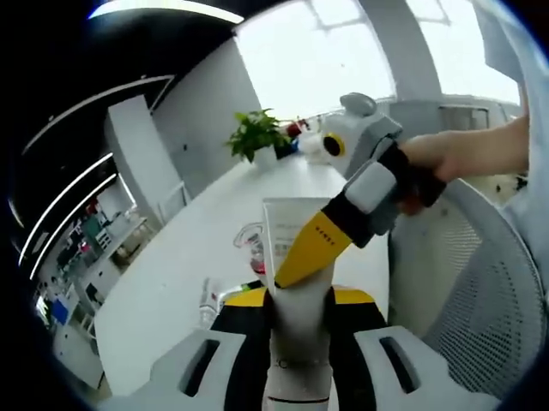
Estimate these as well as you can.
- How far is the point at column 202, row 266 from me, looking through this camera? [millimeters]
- It's 452 millimeters away.
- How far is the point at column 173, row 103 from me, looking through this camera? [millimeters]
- It's 2101 millimeters away.
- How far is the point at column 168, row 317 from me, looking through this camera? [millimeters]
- It's 316 millimeters away.
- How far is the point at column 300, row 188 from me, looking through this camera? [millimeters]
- It's 640 millimeters away.
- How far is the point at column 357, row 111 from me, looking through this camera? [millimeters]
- It's 151 millimeters away.
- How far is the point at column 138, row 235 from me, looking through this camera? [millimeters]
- It's 2771 millimeters away.
